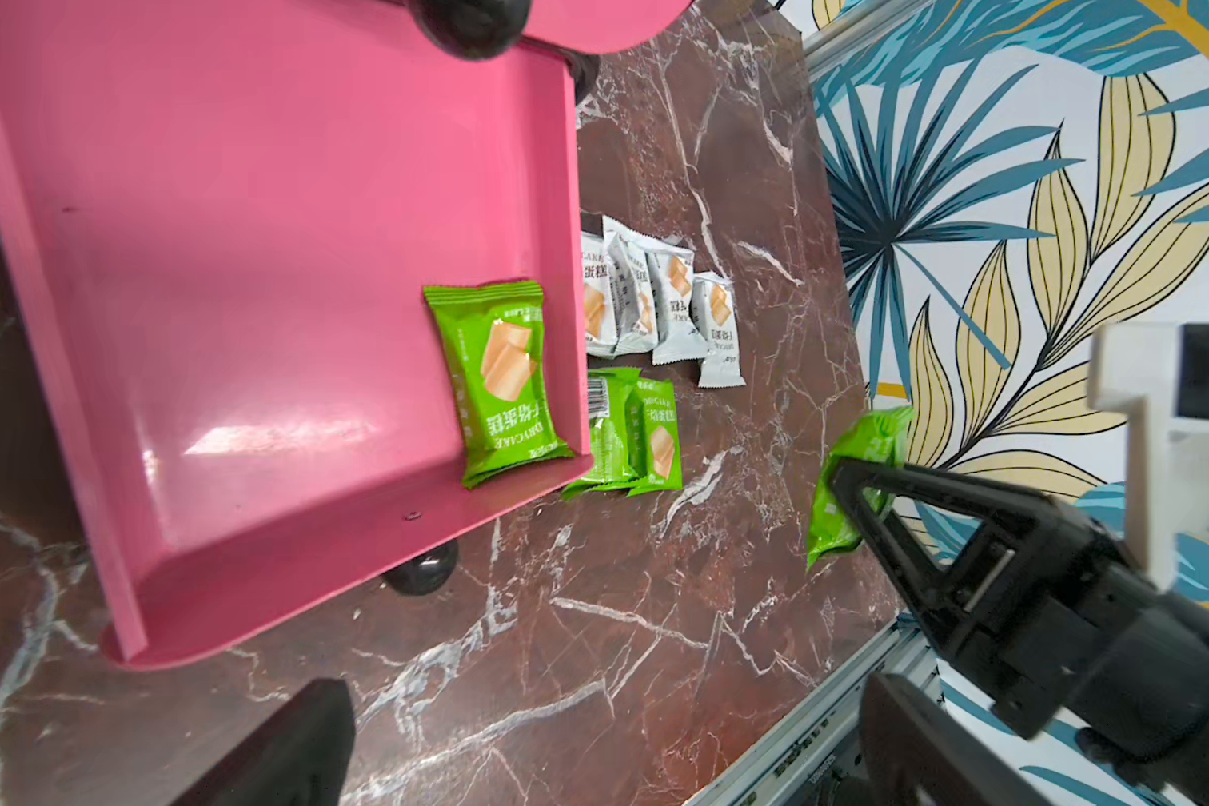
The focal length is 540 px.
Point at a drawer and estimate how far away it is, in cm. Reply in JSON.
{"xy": [212, 248], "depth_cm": 16.2}
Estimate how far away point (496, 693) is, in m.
0.265
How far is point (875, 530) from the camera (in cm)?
23.7
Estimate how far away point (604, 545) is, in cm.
32.9
